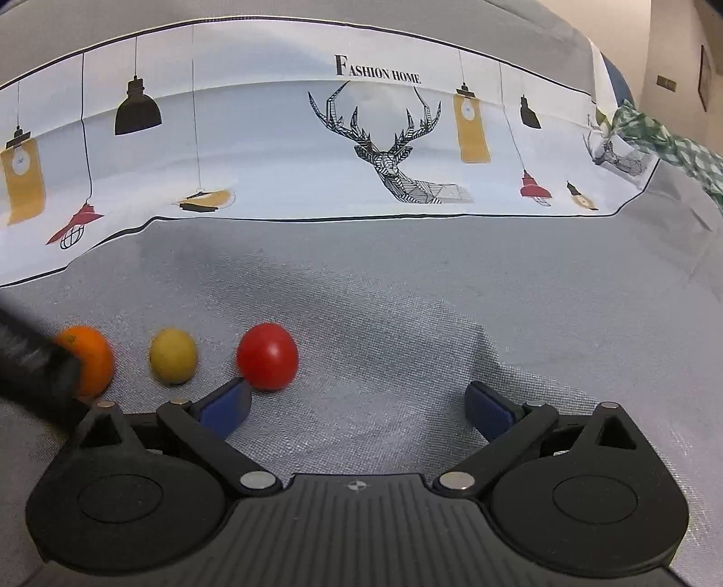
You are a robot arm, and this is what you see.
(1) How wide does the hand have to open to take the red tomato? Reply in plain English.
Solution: The real-world width of the red tomato is close to 2.7 centimetres.
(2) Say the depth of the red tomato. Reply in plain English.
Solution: The depth of the red tomato is 13.6 centimetres.
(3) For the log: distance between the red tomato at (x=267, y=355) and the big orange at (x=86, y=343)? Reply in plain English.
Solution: From the red tomato at (x=267, y=355) to the big orange at (x=86, y=343) it is 9.2 centimetres.
